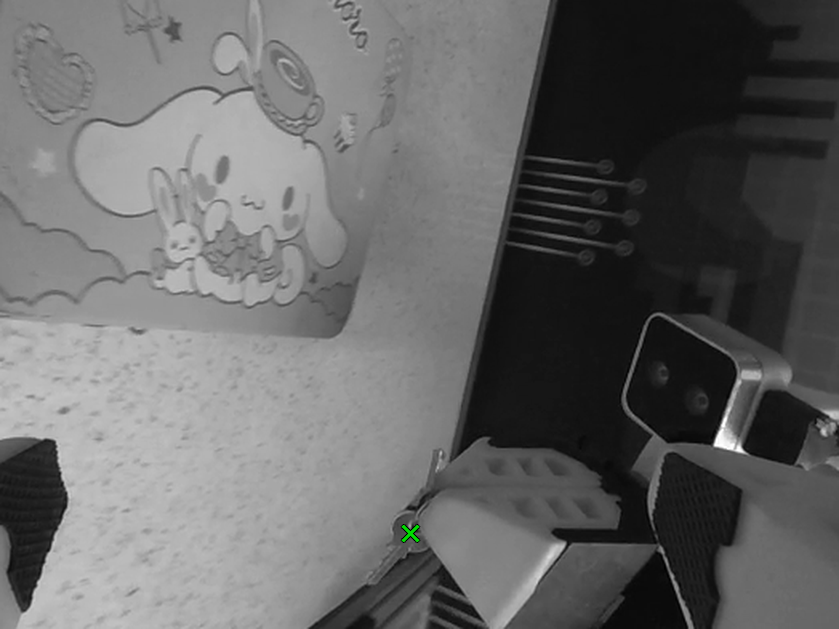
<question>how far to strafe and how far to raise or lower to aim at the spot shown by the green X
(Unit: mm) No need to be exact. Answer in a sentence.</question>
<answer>Jog 19mm right and 98mm down.</answer>
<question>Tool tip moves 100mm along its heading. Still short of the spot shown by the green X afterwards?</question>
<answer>No.</answer>
